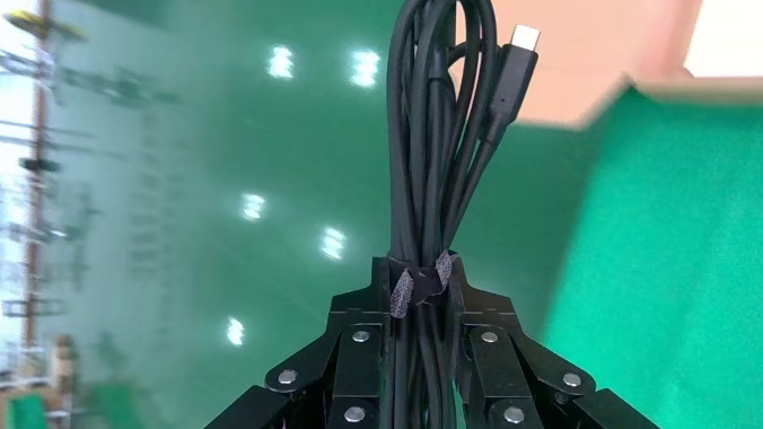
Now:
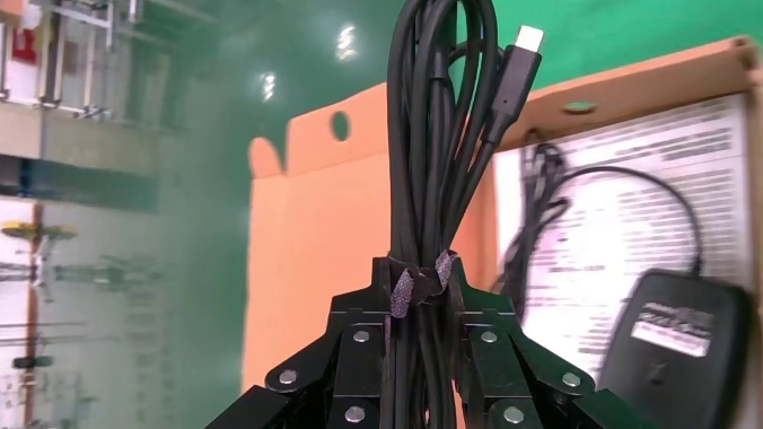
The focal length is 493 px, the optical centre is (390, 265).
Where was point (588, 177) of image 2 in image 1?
out of view
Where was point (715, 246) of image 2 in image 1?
out of view
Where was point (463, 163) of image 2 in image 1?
moved
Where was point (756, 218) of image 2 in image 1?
out of view
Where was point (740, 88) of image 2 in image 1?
out of view
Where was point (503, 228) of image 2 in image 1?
out of view
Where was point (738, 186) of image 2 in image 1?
out of view
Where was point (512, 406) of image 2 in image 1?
on the gripper
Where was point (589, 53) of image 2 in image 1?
out of view
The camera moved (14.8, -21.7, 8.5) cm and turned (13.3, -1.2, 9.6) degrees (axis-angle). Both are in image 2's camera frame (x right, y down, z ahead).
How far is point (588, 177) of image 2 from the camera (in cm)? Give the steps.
Match in image 1: out of view, so can't triangulate
Depth by eye ≈ 31.1 cm
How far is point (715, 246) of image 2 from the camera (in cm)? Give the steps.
Match in image 1: out of view, so can't triangulate
Depth by eye ≈ 26.0 cm
